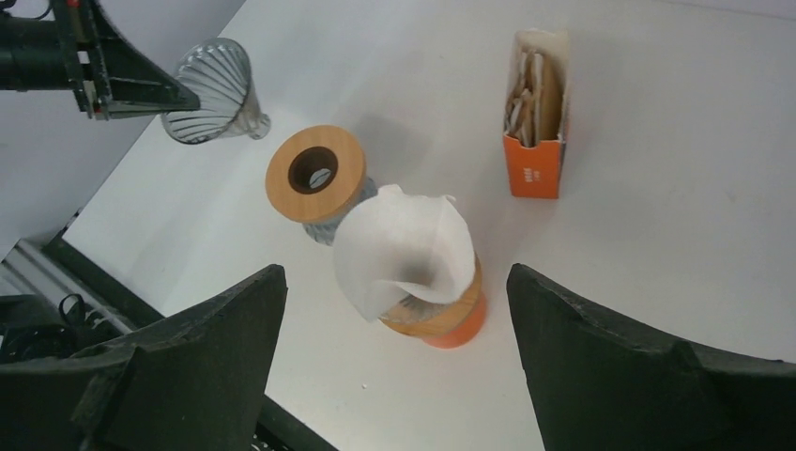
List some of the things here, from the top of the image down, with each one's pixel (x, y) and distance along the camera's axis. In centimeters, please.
brown paper packet: [539, 61]; 42.0 cm
clear ribbed glass cup: [217, 69]; 40.5 cm
brown paper packet: [531, 84]; 42.1 cm
brown paper packet: [521, 84]; 42.0 cm
brown paper packet: [550, 93]; 42.0 cm
brown paper packet: [519, 115]; 41.0 cm
brown paper packet: [514, 117]; 40.6 cm
orange and white box: [535, 130]; 41.0 cm
brown paper packet: [527, 133]; 39.5 cm
white paper coffee filter: [393, 245]; 29.6 cm

